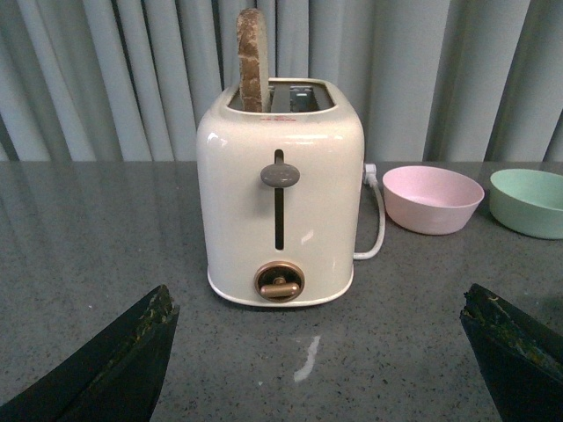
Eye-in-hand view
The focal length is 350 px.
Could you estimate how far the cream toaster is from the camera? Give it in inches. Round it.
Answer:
9 in
